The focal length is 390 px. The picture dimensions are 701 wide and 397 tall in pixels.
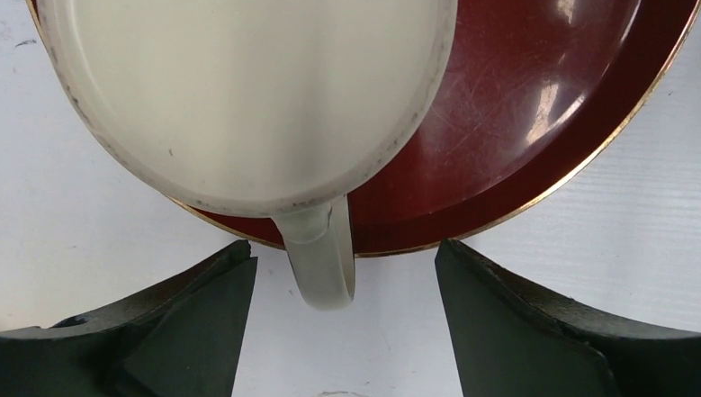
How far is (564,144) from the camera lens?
18.6cm

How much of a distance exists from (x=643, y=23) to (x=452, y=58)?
0.086m

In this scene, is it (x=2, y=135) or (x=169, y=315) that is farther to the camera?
(x=2, y=135)

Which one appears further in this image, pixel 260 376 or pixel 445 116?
pixel 260 376

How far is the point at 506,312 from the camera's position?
86mm

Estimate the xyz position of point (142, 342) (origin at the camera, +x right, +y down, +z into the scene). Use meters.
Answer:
(-0.037, 0.025, 0.067)

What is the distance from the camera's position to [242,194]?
3.86 inches

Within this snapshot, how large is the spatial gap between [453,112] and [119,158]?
15.0cm

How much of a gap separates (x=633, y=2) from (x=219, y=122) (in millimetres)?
195

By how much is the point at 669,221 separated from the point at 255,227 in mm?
216

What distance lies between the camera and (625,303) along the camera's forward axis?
8.29 inches

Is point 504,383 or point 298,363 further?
point 298,363

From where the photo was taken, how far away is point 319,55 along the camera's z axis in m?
0.089

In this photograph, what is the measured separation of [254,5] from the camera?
0.289 ft

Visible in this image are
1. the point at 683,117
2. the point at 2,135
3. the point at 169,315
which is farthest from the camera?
the point at 2,135

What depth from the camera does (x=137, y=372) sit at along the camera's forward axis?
66 millimetres

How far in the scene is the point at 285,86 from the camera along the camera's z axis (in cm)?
9.1

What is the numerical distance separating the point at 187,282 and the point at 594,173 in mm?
198

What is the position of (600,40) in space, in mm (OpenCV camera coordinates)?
(117, -75, 180)

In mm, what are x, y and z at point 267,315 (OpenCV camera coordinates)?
(-51, 71, 235)

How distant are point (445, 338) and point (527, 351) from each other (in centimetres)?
16.0

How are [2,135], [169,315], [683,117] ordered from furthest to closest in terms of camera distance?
1. [2,135]
2. [683,117]
3. [169,315]

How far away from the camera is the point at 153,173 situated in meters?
0.099
